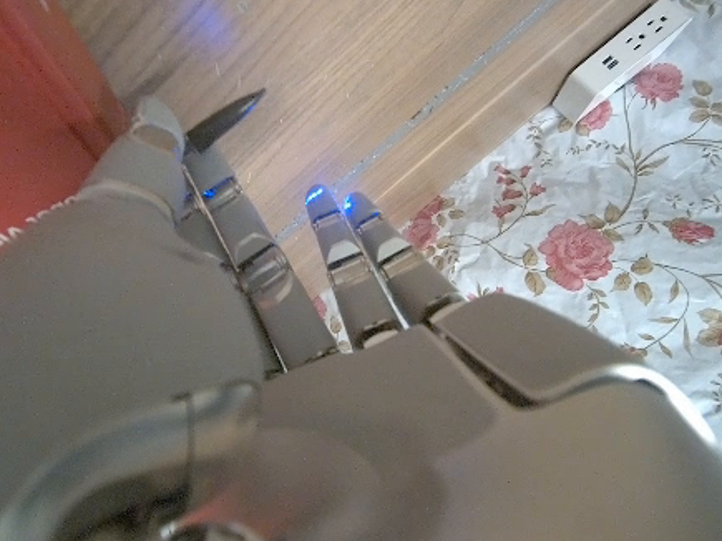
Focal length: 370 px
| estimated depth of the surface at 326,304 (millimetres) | 587 |
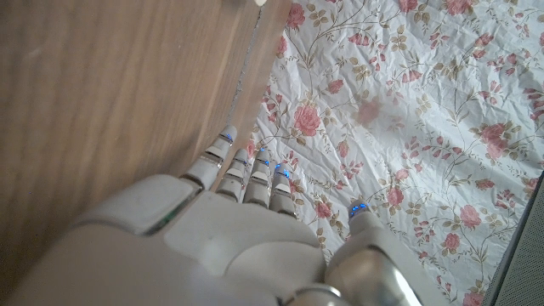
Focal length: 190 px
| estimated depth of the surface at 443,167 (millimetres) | 551 |
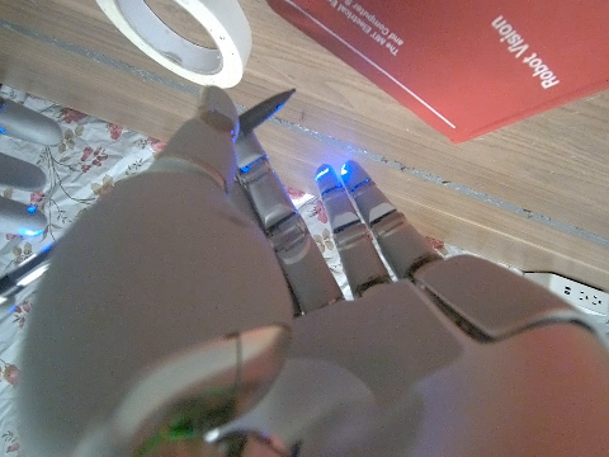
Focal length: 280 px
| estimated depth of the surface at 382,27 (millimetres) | 145 |
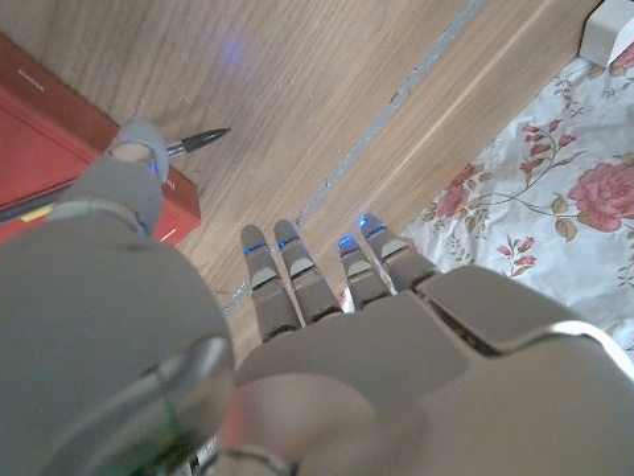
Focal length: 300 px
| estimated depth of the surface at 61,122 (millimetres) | 157 |
